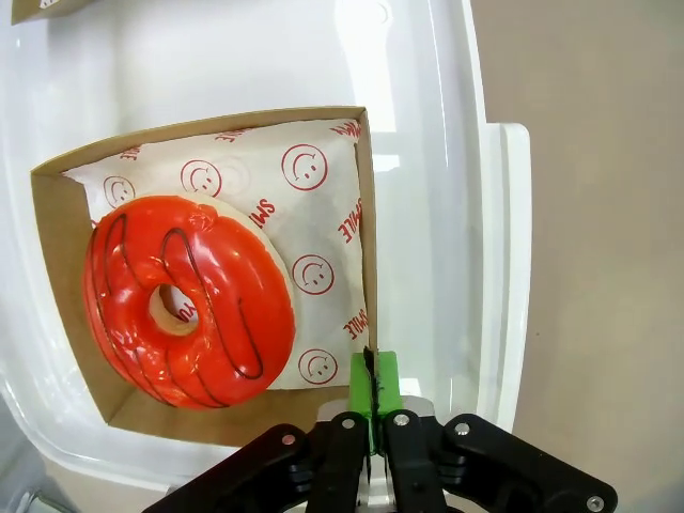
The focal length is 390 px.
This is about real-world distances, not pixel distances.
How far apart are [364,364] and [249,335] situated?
1.69 inches

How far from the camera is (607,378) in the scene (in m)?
0.185

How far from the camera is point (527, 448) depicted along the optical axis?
85 mm

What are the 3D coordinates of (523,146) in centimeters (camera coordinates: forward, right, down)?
(12.6, 6.6, -4.2)

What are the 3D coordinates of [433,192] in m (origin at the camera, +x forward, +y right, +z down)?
(0.146, 0.036, -0.027)

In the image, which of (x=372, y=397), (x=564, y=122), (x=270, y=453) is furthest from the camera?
(x=564, y=122)

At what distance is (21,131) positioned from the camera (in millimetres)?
142

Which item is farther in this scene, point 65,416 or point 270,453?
point 65,416

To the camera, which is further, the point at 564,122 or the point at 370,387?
the point at 564,122

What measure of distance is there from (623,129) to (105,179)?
24.3cm

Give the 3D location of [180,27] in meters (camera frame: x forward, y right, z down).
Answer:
(0.130, -0.067, -0.097)

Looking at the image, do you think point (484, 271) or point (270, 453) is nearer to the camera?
point (270, 453)

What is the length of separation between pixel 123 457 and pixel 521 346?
0.236 metres

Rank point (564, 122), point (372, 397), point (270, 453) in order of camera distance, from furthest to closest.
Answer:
point (564, 122)
point (372, 397)
point (270, 453)

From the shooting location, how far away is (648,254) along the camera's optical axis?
0.162 metres

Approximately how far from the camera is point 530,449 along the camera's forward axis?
0.084m

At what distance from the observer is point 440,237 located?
0.495 ft

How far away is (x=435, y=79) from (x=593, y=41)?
89 millimetres

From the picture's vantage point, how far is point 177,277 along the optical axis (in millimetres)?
129

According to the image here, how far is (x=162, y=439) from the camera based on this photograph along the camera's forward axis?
7.78 inches

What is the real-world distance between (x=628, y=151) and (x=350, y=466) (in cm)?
18.3

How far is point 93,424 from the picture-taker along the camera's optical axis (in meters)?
0.200

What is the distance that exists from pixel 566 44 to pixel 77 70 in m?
0.225
